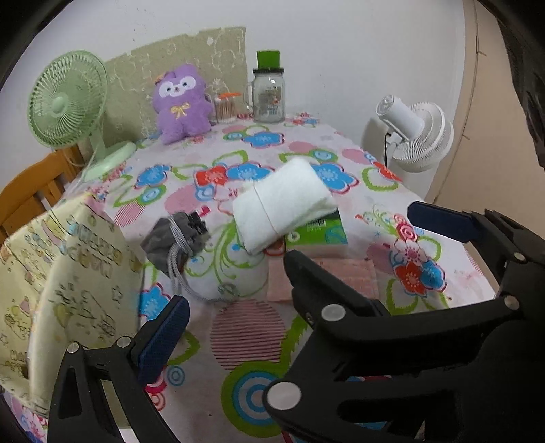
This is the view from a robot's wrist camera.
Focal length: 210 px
How far does the camera sit from the white fan at [416, 133]?
Options: 514 mm | 909 mm
514 mm
distance the spot at [285, 217] and the green tissue pack at [320, 235]
Options: 33 mm | 15 mm
33 mm
How far is the purple plush at [181, 102] from where the picture was taken?
Options: 367 mm | 735 mm
367 mm
What's the depth of the green tissue pack at [320, 235] in this frame?
Options: 94 mm | 324 mm | 174 mm
174 mm
The green lid at [268, 59] vs the grey drawstring pouch at [174, 239]: is the first one nearer the camera?
Options: Yes | No
No
